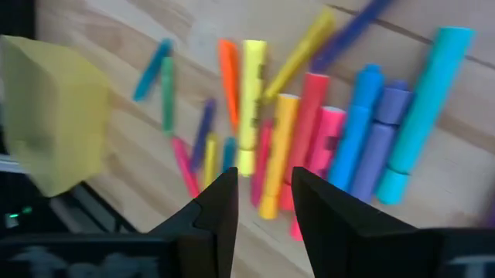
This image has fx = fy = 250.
If only the gripper can be moved, which way, right or left, should it go in the camera image to line up with the purple marker seen at 394,103?

right

Which way would a fan aimed from the light-blue marker seen at 368,88 at the yellow marker seen at 286,110 push the air, right or left as seen by the camera?

left

In the picture, is moving to the light-blue marker seen at 368,88 from the centre a move towards or away from the right edge?

towards

Which way, right or left, should you tell someone standing in front of the camera and facing it to turn so the purple marker seen at 394,103 is straight ahead?

left

